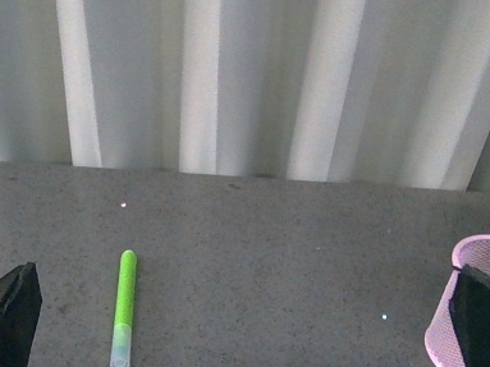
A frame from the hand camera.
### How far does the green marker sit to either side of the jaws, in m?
0.069 left

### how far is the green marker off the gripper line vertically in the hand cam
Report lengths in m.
0.260 down

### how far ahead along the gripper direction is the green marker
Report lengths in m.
0.230

